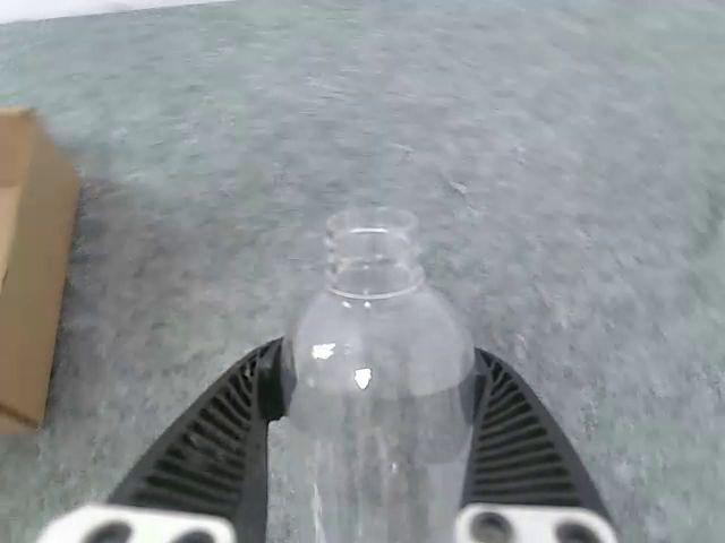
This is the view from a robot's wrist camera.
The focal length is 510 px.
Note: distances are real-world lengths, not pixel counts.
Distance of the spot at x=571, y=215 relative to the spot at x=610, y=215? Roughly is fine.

1 inch.

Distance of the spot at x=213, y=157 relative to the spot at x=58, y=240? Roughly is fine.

4 inches.

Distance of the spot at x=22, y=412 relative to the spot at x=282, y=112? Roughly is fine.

9 inches.

